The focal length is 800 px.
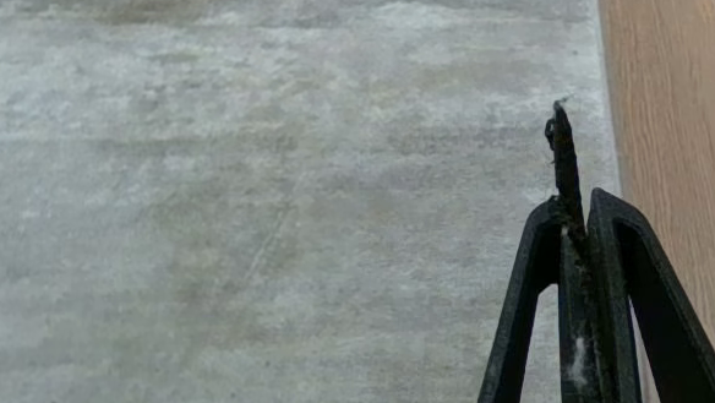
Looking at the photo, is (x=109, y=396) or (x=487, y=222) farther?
(x=487, y=222)

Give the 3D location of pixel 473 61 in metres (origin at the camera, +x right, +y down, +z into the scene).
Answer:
(0.188, -0.223, 1.282)

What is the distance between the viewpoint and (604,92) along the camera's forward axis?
1.186m

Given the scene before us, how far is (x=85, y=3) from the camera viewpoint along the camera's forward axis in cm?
154.6

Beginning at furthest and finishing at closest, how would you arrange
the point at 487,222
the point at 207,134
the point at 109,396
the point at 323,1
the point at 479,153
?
the point at 323,1, the point at 207,134, the point at 479,153, the point at 487,222, the point at 109,396

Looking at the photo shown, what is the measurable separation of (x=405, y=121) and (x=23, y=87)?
0.618m

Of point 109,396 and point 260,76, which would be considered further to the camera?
point 260,76

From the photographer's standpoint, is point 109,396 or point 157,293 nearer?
point 109,396

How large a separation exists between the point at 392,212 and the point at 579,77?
0.395 m

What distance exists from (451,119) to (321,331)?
1.334 ft

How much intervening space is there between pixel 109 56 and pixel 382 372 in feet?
2.609

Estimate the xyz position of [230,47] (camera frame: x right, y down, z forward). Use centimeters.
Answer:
(-19.9, -25.0, 139.5)

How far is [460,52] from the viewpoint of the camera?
130.7 cm

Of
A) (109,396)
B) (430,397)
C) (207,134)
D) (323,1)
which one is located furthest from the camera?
(323,1)

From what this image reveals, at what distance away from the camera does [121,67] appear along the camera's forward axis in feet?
4.567

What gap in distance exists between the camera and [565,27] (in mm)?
1322

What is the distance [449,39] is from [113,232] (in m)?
0.600

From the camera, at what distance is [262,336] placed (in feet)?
3.165

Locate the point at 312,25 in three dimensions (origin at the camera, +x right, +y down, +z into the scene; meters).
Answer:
(-0.068, -0.296, 1.414)

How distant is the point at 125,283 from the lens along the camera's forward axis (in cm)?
105.9

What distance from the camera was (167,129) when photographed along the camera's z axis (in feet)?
4.150

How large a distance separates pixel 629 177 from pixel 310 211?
1.426 feet

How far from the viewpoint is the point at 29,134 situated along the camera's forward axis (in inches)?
51.09
